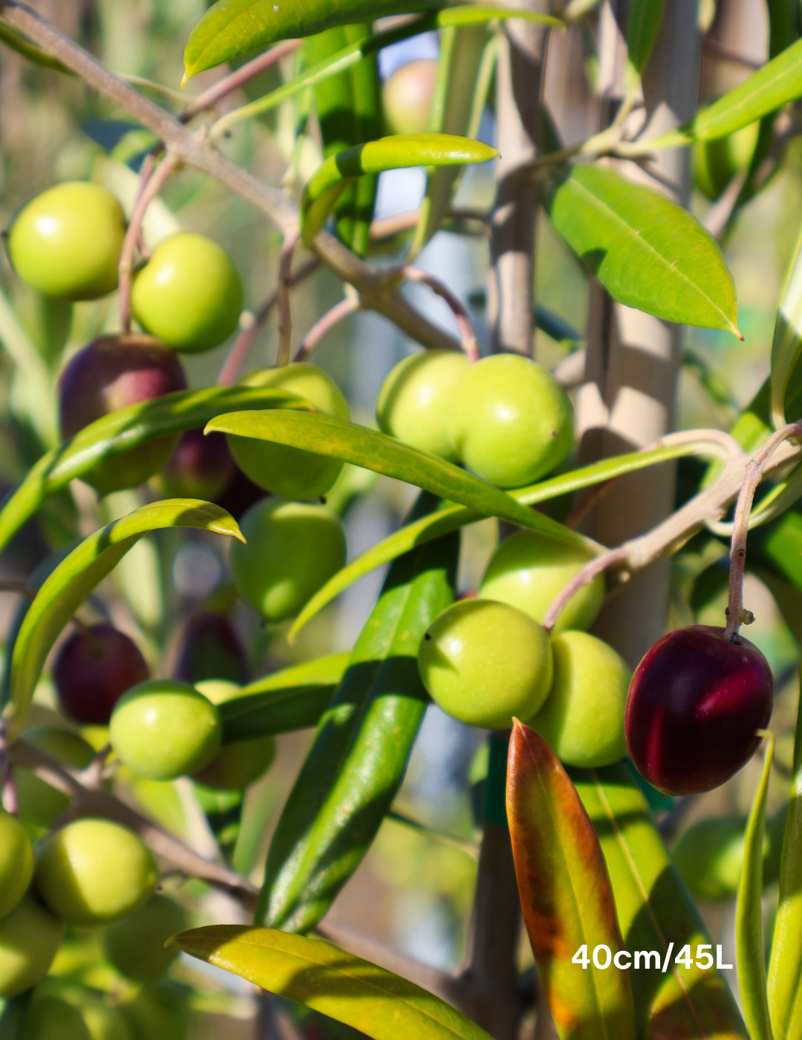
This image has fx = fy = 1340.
How far away from the viewer does the green leaf at (470, 516) sit in cm? Leave out the unit. 19.9
What depth would a depth sensor at the camera report for the dark purple olive at (697, 709) in cm? Leave out the unit. 17.2
Which sits further from the lens, the sunlit leaf at (387, 464) or the thin twig at (134, 231)? thin twig
What's the straight distance from the sunlit leaf at (387, 464) over to the dark purple olive at (697, 709) in cm? Leave out the unit. 5.1
How far into the scene is the green olive at (584, 702), counting from the camera in cm? Leave out the unit. 19.2
Tell me how far into the scene the spot at (226, 805) sits, measured from the camera. Report lengths in cm. Leave out the unit. 27.6
Give me the direct distance from the spot at (652, 590) to the green olive at (584, 702). Report lengths in cm. Leave out the unit. 3.6
